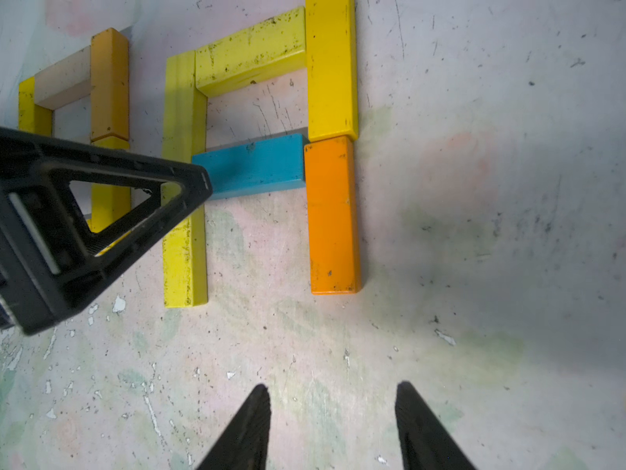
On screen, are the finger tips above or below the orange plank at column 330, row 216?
Below.
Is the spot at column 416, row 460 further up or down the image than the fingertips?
Down.
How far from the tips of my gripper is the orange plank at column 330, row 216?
Approximately 9.3 cm.
